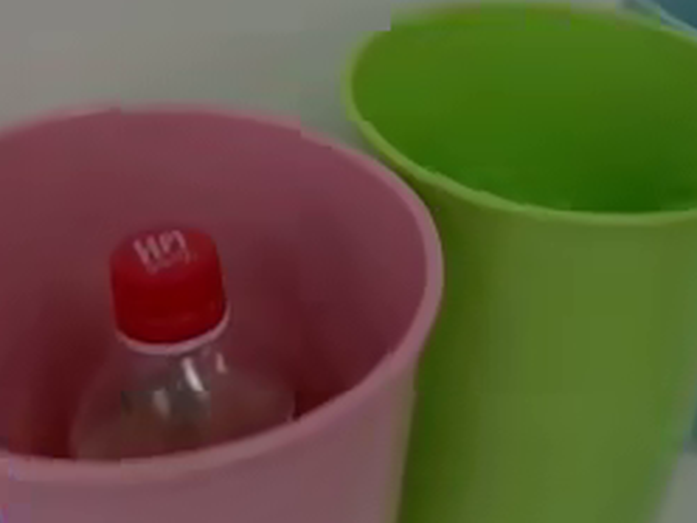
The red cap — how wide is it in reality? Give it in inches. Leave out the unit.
1.3
